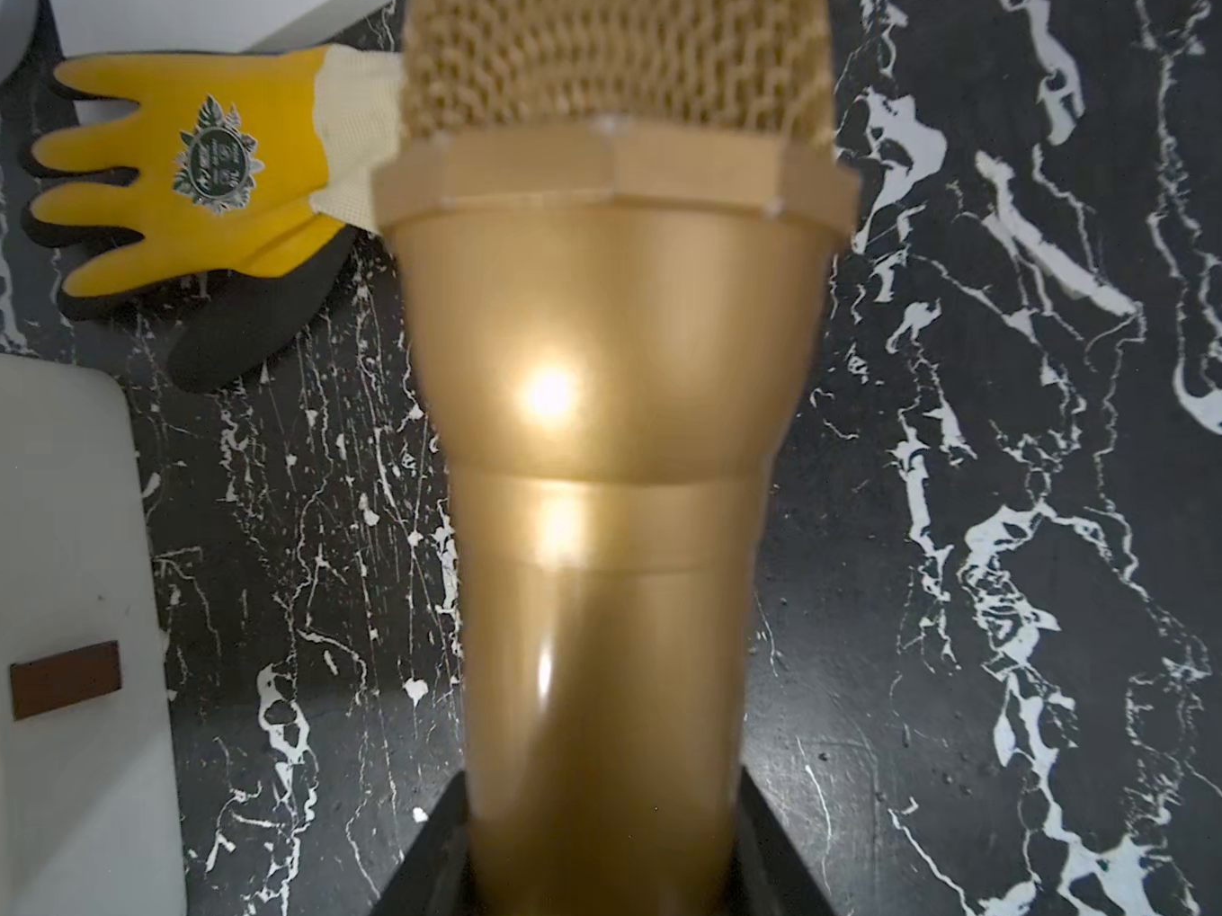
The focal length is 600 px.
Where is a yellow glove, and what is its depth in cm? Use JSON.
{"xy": [254, 145], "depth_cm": 26.2}
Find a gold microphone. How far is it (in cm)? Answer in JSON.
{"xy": [619, 197], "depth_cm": 5.1}
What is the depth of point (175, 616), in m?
0.296
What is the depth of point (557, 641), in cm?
6.3
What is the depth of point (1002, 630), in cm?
21.6
